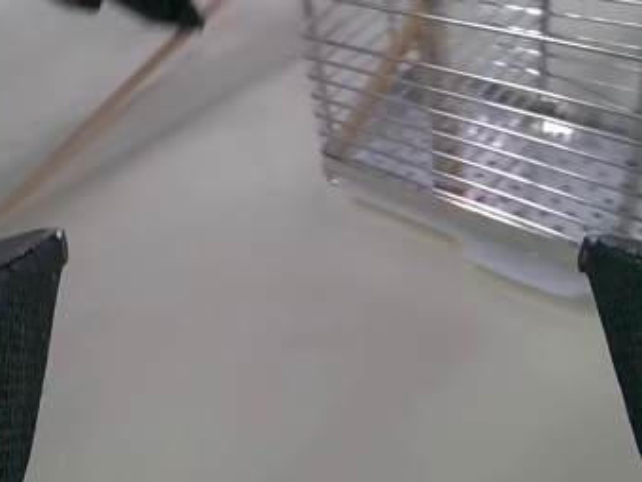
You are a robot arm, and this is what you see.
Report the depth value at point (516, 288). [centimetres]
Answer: 30.7 cm
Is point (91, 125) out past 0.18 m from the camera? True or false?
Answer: true
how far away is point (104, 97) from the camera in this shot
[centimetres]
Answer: 45.7 cm
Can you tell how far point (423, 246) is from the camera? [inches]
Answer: 13.0 in
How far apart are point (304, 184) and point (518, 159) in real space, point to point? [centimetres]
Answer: 11.0 cm
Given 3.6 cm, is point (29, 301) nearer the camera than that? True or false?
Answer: false
